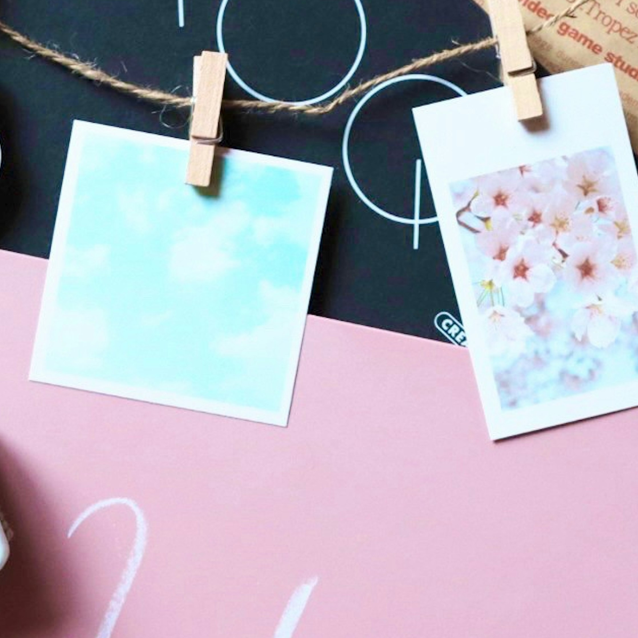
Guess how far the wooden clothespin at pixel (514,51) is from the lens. 400 millimeters
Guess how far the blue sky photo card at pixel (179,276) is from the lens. 407 millimeters
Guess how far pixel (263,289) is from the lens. 407 millimeters
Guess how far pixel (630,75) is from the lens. 414 millimeters
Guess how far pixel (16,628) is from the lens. 409 millimeters
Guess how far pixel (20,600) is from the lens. 409 millimeters
